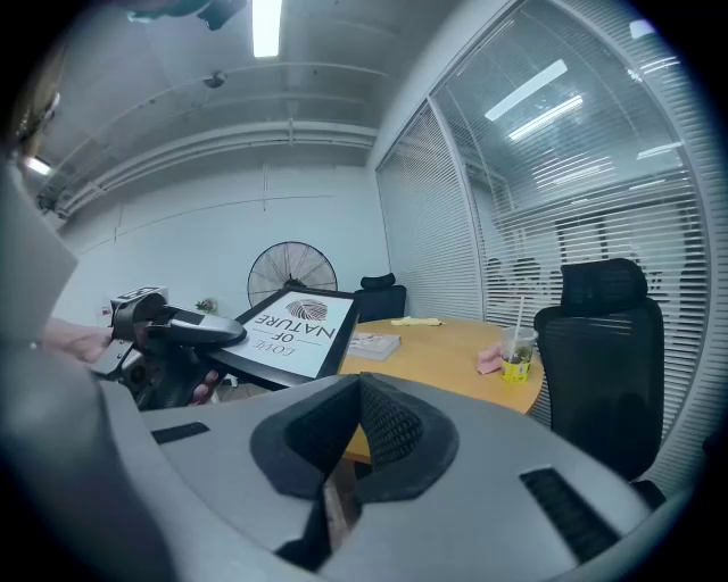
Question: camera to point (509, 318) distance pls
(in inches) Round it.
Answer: 29 in

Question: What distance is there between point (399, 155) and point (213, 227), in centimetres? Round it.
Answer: 216 cm

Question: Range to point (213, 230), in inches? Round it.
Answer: 62 in

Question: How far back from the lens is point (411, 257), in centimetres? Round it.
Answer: 148 cm

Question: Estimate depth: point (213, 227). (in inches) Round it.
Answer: 62 in

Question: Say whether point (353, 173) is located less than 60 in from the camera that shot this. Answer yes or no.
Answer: no

